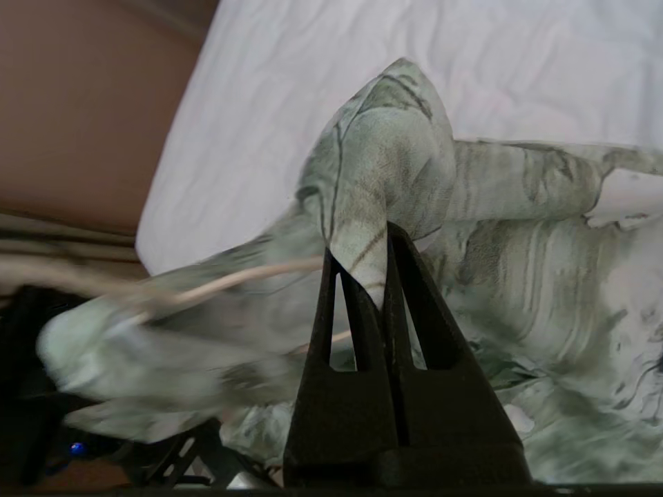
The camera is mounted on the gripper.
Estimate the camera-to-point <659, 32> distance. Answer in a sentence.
The camera is separated from point <659, 32> by 31.8cm.
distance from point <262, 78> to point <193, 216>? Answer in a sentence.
Measured point to point, point <262, 78> and point <193, 216> are 24.4cm apart.
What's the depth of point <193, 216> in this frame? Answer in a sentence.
From where the picture was taken, point <193, 216> is about 72.0cm away.
